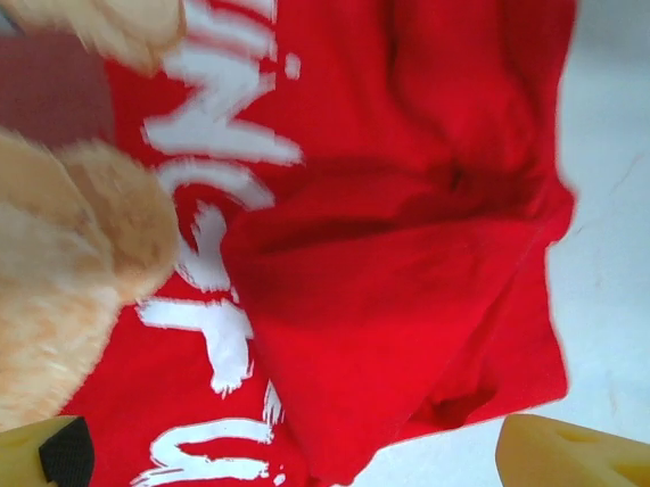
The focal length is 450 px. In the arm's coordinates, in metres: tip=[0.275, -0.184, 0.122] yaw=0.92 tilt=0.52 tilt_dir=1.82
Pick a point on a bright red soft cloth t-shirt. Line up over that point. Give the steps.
Bright red soft cloth t-shirt: pixel (352, 153)
Where the gripper would land: (220, 353)
Error right in the image: about 0.056 m
Error up in the image: about 0.079 m
Image right, in the arm's axes = (cos(yaw), sin(yaw)) = (cos(0.92), sin(0.92)) = (0.606, 0.796)
Image up, in the arm's axes = (-sin(yaw), cos(yaw)) = (-0.796, 0.606)
Move = error right * image right + error up * image up = 0.056 * (0.606, 0.796) + 0.079 * (-0.796, 0.606) = (-0.029, 0.092) m
Goal = tip + move = (0.275, -0.184) + (-0.029, 0.092) = (0.246, -0.092) m
Length of the move = sqrt((-0.029)^2 + 0.092^2) = 0.096 m
Already lined up (within 0.02 m)? 0.096 >= 0.02, so no
